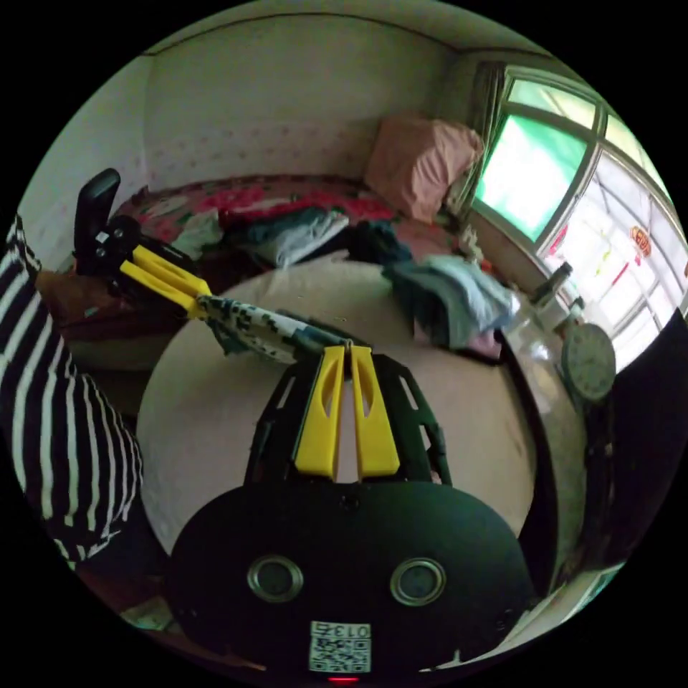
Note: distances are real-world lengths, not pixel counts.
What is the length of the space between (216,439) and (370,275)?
2.018 feet

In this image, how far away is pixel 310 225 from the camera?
0.61 meters

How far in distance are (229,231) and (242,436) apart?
63.7 cm

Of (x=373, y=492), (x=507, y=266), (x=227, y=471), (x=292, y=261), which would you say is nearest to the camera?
(x=373, y=492)

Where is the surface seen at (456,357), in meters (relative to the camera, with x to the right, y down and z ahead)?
(0.314, 0.020, 0.519)

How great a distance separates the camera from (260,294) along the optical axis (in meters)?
0.51

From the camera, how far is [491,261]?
1125 millimetres

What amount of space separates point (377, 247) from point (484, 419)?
0.70m

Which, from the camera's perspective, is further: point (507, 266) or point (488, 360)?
point (507, 266)

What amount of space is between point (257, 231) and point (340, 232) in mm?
343

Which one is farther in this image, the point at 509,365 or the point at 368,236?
the point at 368,236

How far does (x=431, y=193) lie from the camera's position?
1.14 m

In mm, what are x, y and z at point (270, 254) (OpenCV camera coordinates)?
(-229, -291, 543)

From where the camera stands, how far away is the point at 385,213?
3.980 ft

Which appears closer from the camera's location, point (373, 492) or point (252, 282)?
point (373, 492)

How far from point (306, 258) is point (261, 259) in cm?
15.3

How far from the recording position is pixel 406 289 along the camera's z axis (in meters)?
0.50

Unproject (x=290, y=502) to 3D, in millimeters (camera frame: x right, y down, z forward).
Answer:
(-15, 42, 44)

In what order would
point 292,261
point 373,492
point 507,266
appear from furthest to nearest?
point 507,266
point 292,261
point 373,492

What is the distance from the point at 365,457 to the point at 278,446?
0.101 feet

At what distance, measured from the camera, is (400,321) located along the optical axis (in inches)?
21.49

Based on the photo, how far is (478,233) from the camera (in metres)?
1.18

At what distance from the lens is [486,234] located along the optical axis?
1.13 metres
